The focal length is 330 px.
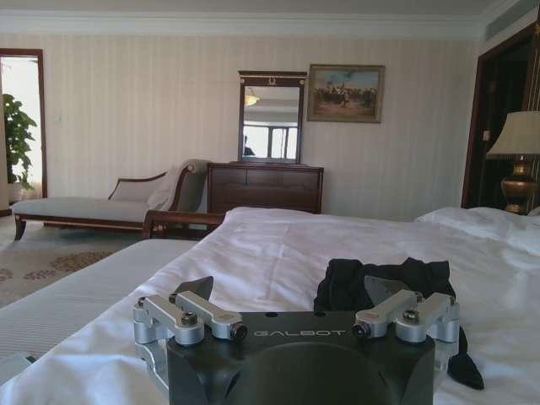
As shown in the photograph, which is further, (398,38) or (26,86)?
(26,86)

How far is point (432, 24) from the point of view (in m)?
3.38

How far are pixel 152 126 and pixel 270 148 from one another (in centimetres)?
136.7

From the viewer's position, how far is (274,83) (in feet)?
11.55

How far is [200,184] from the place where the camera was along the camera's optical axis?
11.326 ft

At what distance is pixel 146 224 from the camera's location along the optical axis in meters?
1.84

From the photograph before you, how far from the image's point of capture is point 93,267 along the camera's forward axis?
1.29 meters

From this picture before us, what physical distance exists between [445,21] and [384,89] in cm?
89.3

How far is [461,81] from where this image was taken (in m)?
3.43

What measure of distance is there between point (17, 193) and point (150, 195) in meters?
2.22

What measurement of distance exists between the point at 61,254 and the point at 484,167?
4.10 m

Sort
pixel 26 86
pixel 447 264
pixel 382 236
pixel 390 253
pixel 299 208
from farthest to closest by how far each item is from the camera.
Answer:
pixel 26 86, pixel 299 208, pixel 382 236, pixel 390 253, pixel 447 264

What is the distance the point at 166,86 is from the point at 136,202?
4.359 ft

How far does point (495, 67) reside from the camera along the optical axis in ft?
10.53

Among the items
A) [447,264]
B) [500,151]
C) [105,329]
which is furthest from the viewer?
[500,151]

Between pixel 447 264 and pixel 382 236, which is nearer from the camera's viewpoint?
pixel 447 264

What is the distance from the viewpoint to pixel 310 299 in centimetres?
62.1

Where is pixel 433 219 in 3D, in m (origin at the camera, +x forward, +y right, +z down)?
(1.788, 0.875, 0.068)

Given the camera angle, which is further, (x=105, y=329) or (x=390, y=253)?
(x=390, y=253)

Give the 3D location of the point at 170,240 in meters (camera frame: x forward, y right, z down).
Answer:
(1.745, -0.528, 0.177)

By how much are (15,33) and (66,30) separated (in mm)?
600

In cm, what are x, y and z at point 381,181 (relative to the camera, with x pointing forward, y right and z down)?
(362.1, 120.5, -27.8)

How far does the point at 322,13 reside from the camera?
3.41 m
